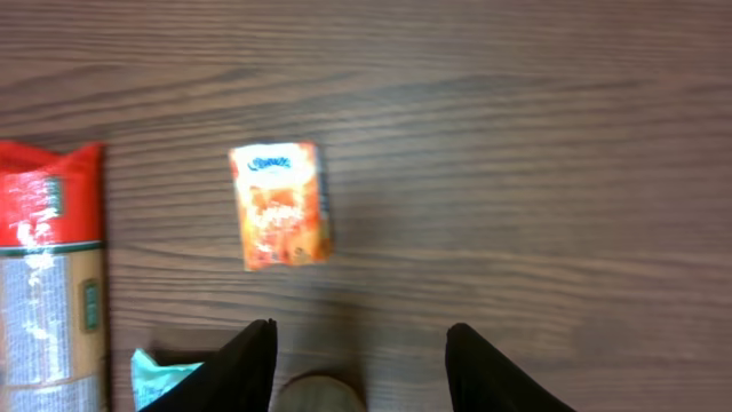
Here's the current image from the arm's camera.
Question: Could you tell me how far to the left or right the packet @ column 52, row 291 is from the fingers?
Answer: 7.3 inches to the left to line up with the packet @ column 52, row 291.

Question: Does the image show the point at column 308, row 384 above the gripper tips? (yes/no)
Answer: No.

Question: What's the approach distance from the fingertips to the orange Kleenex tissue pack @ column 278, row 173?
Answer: Approx. 5.3 inches.

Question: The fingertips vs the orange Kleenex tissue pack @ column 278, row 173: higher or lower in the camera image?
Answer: The fingertips are lower in the camera image.

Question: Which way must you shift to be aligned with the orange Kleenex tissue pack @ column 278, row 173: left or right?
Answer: The answer is left.

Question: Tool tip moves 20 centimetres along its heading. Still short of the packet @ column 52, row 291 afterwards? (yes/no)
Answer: no

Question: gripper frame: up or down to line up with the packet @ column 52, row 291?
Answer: In gripper coordinates, the vertical direction toward the packet @ column 52, row 291 is down.

